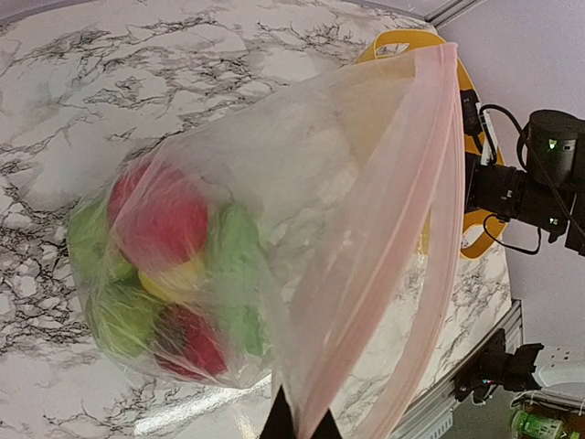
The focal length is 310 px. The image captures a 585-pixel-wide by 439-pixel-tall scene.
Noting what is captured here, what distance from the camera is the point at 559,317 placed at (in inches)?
20.85

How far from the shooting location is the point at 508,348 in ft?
1.925

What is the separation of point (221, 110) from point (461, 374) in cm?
59.9

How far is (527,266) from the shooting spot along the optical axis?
0.592 metres

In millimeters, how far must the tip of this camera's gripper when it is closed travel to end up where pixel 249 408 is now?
283

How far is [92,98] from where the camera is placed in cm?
27.2

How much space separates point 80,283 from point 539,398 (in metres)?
1.022

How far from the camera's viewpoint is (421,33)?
36.3cm

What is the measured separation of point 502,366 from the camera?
0.465 m

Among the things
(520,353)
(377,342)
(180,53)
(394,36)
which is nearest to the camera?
(180,53)

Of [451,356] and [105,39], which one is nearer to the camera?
[105,39]

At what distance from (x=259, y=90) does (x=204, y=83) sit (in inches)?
2.78

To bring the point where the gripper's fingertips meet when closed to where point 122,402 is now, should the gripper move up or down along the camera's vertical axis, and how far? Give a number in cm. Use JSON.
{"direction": "down", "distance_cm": 13.6}

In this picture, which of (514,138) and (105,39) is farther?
(514,138)

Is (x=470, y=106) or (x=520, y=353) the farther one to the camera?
(x=520, y=353)

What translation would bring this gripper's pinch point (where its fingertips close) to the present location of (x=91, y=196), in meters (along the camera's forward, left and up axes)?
(0.174, 0.213, 0.083)

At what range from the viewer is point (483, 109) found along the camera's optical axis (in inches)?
11.38

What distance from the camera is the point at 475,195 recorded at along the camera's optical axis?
30.3 centimetres

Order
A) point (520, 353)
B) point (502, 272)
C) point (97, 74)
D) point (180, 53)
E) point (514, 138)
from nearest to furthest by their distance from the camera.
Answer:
1. point (97, 74)
2. point (180, 53)
3. point (520, 353)
4. point (514, 138)
5. point (502, 272)

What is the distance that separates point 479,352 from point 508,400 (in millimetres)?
283

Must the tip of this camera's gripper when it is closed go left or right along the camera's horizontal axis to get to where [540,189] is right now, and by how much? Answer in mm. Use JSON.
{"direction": "right", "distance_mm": 248}

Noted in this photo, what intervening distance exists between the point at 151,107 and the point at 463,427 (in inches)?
31.10

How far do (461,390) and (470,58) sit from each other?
28.33 inches

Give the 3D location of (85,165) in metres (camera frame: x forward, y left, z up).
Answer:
(0.266, 0.223, 0.062)

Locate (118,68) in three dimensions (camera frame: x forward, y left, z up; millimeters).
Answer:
(286, 210, 183)

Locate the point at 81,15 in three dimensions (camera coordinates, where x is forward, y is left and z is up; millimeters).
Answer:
(262, 276, 268)

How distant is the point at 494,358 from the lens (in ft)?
1.609
